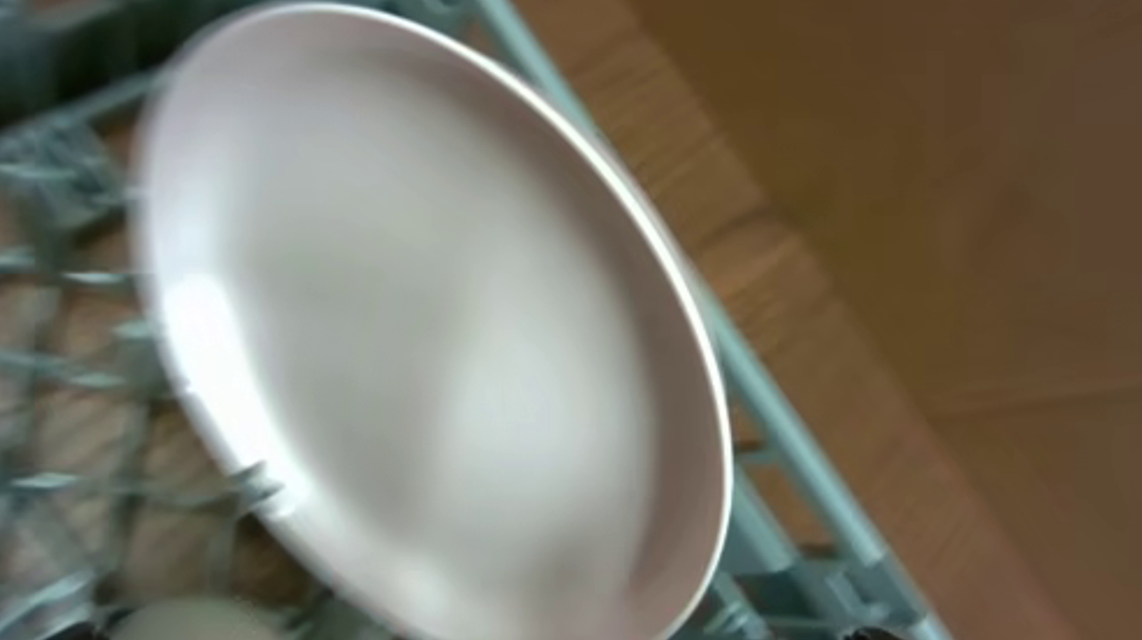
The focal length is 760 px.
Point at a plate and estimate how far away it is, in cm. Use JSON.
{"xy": [312, 165], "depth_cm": 18.9}
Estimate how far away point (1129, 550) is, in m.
0.393
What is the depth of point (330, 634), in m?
0.280
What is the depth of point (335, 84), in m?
0.170
